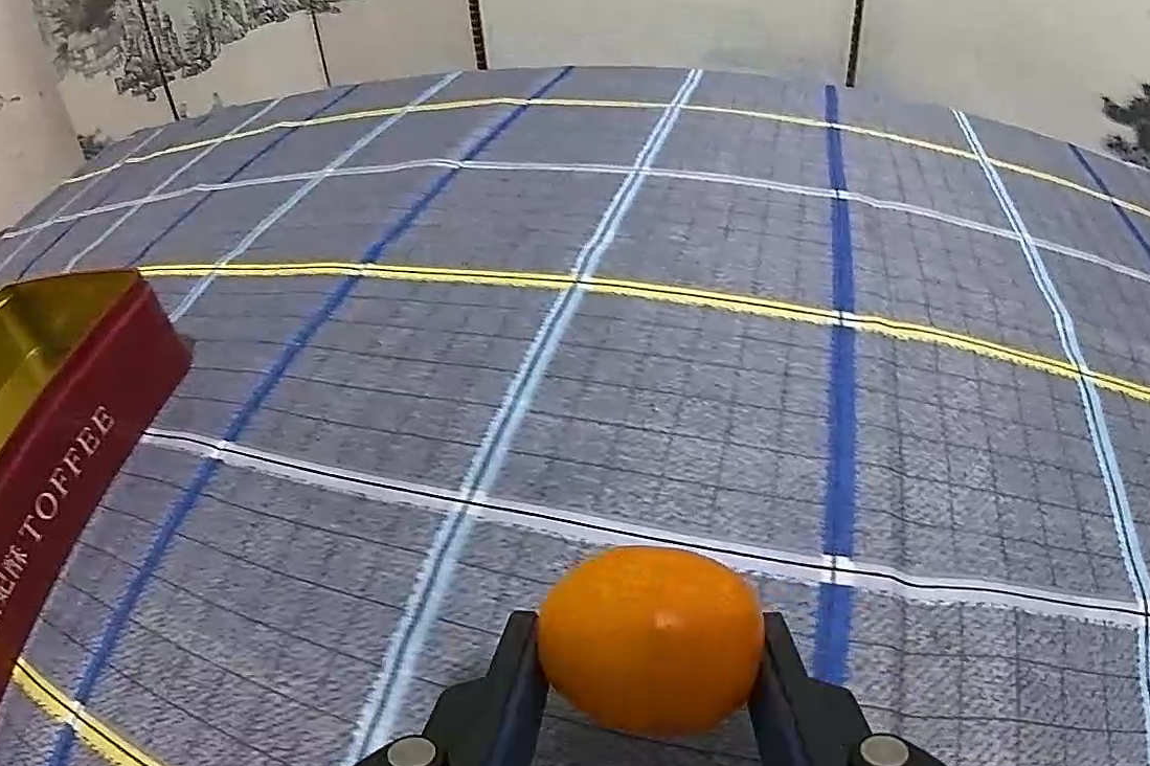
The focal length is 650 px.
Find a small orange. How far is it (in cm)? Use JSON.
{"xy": [650, 636], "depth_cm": 9.7}
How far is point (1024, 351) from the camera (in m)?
0.221
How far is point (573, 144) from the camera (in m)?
0.339
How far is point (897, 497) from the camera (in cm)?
17.8
